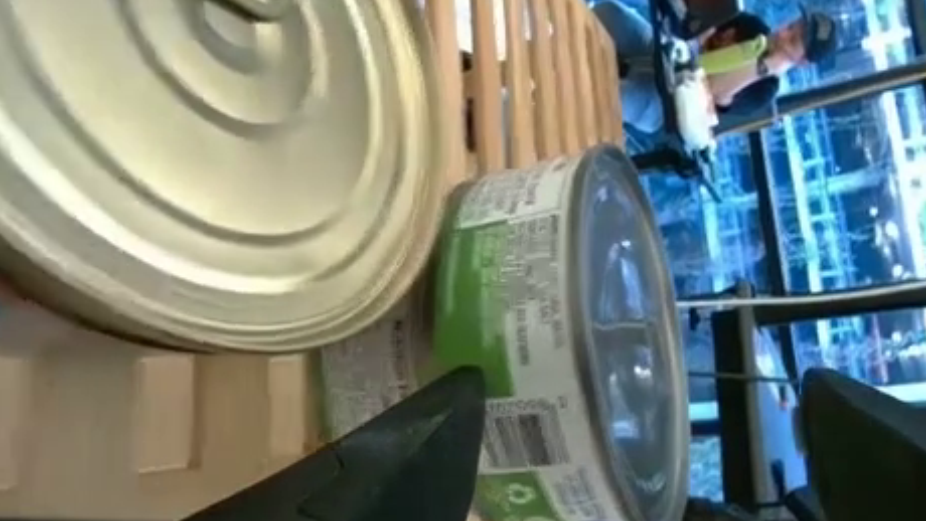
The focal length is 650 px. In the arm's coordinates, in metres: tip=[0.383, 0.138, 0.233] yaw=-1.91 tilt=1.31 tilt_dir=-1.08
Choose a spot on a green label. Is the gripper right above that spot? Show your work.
Green label: pixel (516, 365)
Going straight down, the gripper lands at: (566, 399)
Gap right in the picture ~ -0.003 m
Gap up in the picture ~ 0.006 m
Picture right, in the arm's axes = (cos(yaw), sin(yaw)) = (cos(-1.91), sin(-1.91)) = (-0.333, -0.943)
Picture up, in the arm's axes = (-sin(yaw), cos(yaw)) = (0.943, -0.333)
Move = gap right * picture right + gap up * picture up = -0.003 * (-0.333, -0.943) + 0.006 * (0.943, -0.333) = (0.007, 0.001) m
New position = tip + move = (0.383, 0.138) + (0.007, 0.001) = (0.390, 0.139) m
Distance to move = sqrt(0.007**2 + 0.001**2) = 0.007 m
Lined up (within 0.02 m)? 0.007 < 0.02, so yes
